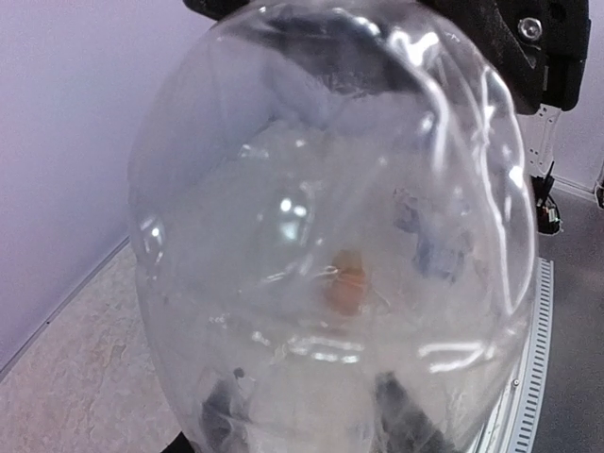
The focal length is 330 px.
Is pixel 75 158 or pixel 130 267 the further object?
pixel 130 267

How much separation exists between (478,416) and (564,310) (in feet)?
0.877

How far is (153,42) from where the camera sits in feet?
1.971

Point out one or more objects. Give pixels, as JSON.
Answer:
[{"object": "bottle", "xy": [330, 245]}]

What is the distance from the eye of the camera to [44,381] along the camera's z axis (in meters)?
0.425

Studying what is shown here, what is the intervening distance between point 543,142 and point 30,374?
1.132 m

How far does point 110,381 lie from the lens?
17.18 inches

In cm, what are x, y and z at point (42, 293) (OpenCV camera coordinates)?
(-53.2, 13.6, 52.7)

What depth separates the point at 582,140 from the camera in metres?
0.610

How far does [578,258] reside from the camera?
52.2cm

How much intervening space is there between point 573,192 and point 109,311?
3.604 ft

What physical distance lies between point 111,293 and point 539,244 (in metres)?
0.859

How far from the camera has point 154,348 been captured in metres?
0.477

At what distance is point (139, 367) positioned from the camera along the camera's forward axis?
17.99 inches

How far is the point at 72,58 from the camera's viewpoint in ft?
1.492

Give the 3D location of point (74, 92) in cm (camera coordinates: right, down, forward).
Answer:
(-42.8, -25.1, 48.5)

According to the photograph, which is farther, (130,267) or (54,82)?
(130,267)

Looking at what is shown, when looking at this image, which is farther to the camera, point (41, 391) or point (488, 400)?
point (41, 391)
